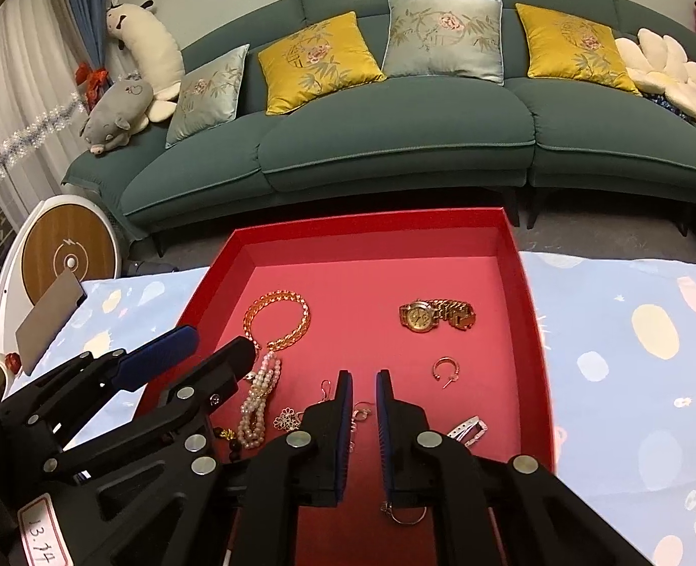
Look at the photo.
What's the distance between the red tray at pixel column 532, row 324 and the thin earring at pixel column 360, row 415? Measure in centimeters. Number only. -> 11.4
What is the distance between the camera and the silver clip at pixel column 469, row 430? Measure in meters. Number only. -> 0.145
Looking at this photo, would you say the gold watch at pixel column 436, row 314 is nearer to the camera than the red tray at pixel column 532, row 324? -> No.
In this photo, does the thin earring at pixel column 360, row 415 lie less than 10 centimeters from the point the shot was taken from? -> No.
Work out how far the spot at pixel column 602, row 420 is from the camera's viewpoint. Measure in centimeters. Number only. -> 12.6
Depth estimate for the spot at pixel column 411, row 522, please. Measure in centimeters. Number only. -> 12.5
